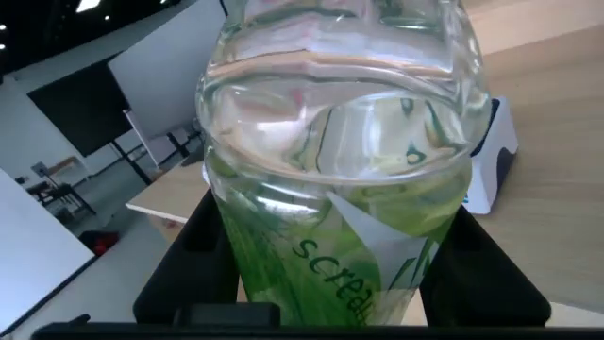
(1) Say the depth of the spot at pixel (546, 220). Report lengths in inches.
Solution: 10.9
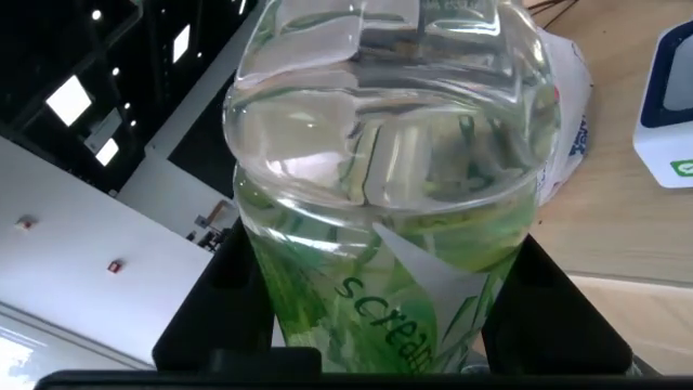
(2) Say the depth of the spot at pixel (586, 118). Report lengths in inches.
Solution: 15.7
